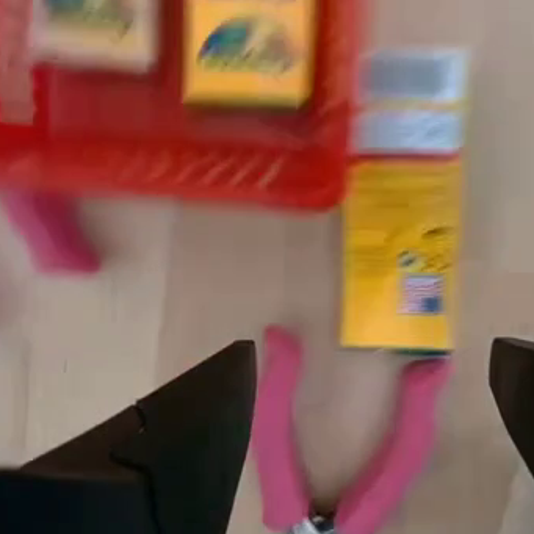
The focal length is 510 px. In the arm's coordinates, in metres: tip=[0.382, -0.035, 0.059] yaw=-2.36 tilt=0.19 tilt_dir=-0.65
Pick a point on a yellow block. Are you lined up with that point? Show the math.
Yellow block: pixel (404, 199)
Where the gripper would land: (368, 301)
Offset right in the image ≈ 0.010 m
Offset up in the image ≈ 0.032 m
Image right, in the arm's axes = (cos(yaw), sin(yaw)) = (cos(-2.36), sin(-2.36)) = (-0.710, -0.704)
Image up, in the arm's axes = (-sin(yaw), cos(yaw)) = (0.704, -0.710)
Move = offset right * image right + offset up * image up = 0.010 * (-0.710, -0.704) + 0.032 * (0.704, -0.710) = (0.015, -0.030) m
Goal = tip + move = (0.382, -0.035) + (0.015, -0.030) = (0.397, -0.065) m
Length of the move = sqrt(0.015^2 + (-0.030)^2) = 0.034 m
Lined up (within 0.02 m)? 0.034 >= 0.02, so no
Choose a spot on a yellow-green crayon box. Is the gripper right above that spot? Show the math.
Yellow-green crayon box: pixel (248, 33)
Where the gripper would land: (368, 301)
Offset right in the image ≈ -0.035 m
Offset up in the image ≈ 0.078 m
Image right, in the arm's axes = (cos(yaw), sin(yaw)) = (cos(-2.36), sin(-2.36)) = (-0.710, -0.704)
Image up, in the arm's axes = (-sin(yaw), cos(yaw)) = (0.704, -0.710)
Move = offset right * image right + offset up * image up = -0.035 * (-0.710, -0.704) + 0.078 * (0.704, -0.710) = (0.080, -0.031) m
Goal = tip + move = (0.382, -0.035) + (0.080, -0.031) = (0.462, -0.066) m
Length of the move = sqrt(0.080^2 + (-0.031)^2) = 0.086 m
Lined up (within 0.02 m)? 0.086 >= 0.02, so no
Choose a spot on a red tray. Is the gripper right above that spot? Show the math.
Red tray: pixel (94, 108)
Where the gripper would land: (368, 301)
Offset right in the image ≈ -0.085 m
Offset up in the image ≈ 0.060 m
Image right, in the arm's axes = (cos(yaw), sin(yaw)) = (cos(-2.36), sin(-2.36)) = (-0.710, -0.704)
Image up, in the arm's axes = (-sin(yaw), cos(yaw)) = (0.704, -0.710)
Move = offset right * image right + offset up * image up = -0.085 * (-0.710, -0.704) + 0.060 * (0.704, -0.710) = (0.103, 0.017) m
Goal = tip + move = (0.382, -0.035) + (0.103, 0.017) = (0.485, -0.018) m
Length of the move = sqrt(0.103^2 + 0.017^2) = 0.104 m
Lined up (within 0.02 m)? 0.104 >= 0.02, so no
